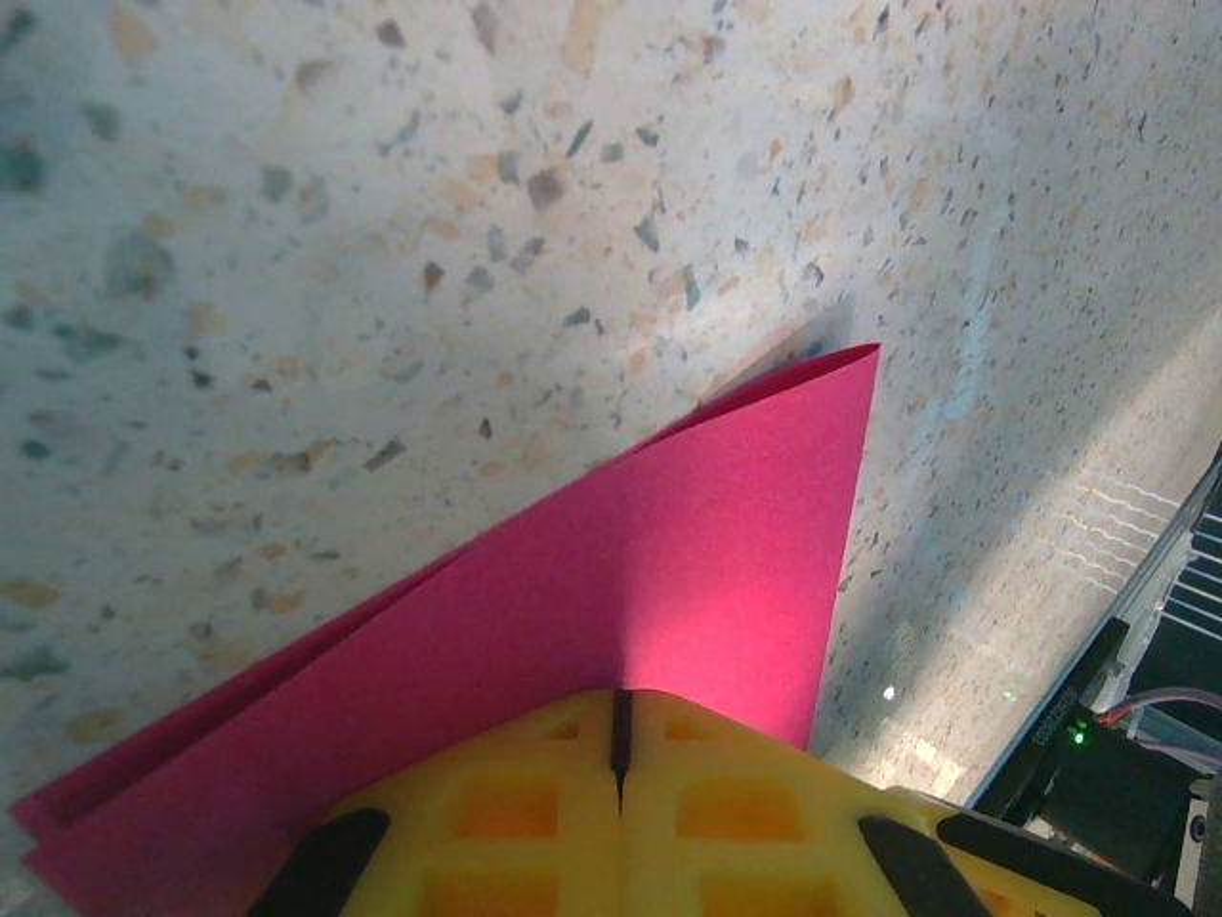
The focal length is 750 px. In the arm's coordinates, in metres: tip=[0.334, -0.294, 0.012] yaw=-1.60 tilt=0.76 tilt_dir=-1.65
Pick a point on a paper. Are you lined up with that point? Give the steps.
Paper: at (676, 572)
Where the gripper would land if it went straight down: (605, 717)
Gap right in the image ≈ 0.009 m
Gap up in the image ≈ 0.019 m
Image right, in the arm's axes = (cos(yaw), sin(yaw)) = (cos(-1.60), sin(-1.60)) = (-0.029, -1.000)
Image up, in the arm's axes = (-sin(yaw), cos(yaw)) = (1.000, -0.029)
Move = gap right × image right + gap up × image up = 0.009 × (-0.029, -1.000) + 0.019 × (1.000, -0.029) = (0.019, -0.010) m
Goal = tip + move = (0.334, -0.294) + (0.019, -0.010) = (0.353, -0.304) m
Distance to move = √(0.019² + (-0.010)²) = 0.021 m
Lined up (within 0.02 m)? 0.021 ≥ 0.02, so no
